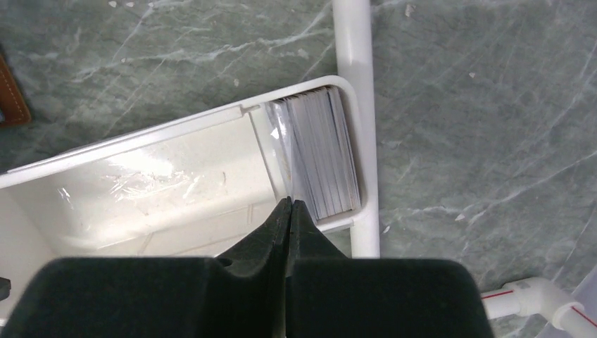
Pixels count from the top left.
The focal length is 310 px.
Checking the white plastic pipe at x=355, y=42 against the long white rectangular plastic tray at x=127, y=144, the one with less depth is the long white rectangular plastic tray.
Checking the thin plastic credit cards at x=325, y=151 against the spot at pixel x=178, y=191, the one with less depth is the thin plastic credit cards at x=325, y=151.
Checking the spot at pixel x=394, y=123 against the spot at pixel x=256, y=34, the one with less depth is the spot at pixel x=256, y=34.
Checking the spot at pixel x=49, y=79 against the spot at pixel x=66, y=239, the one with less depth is the spot at pixel x=49, y=79.
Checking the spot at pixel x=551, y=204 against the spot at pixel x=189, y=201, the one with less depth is the spot at pixel x=189, y=201.
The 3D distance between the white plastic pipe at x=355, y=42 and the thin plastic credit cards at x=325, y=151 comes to 8 centimeters.
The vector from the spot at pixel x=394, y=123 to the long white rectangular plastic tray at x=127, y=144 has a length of 20 centimeters.
